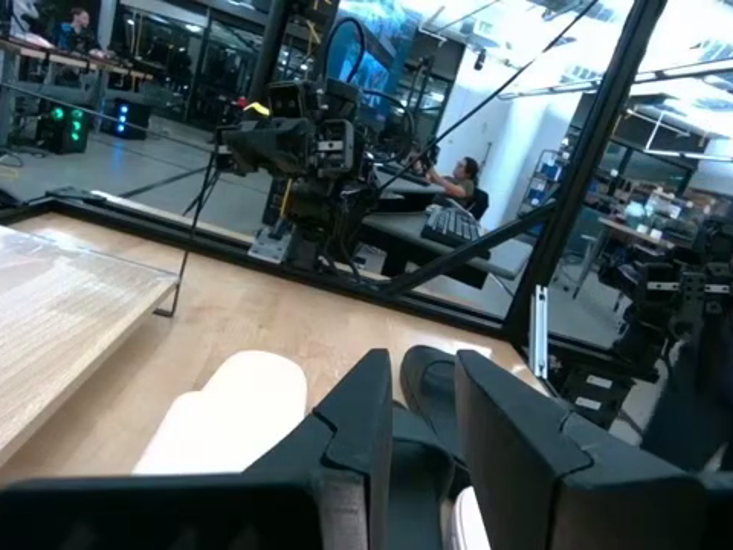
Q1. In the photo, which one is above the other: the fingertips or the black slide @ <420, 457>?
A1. the fingertips

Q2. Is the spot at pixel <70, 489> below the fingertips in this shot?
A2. yes

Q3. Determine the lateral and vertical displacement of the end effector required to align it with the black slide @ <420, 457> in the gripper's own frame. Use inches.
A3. 0.7 inches right, then 6.9 inches down

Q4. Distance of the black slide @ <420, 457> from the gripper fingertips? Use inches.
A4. about 10.0 inches

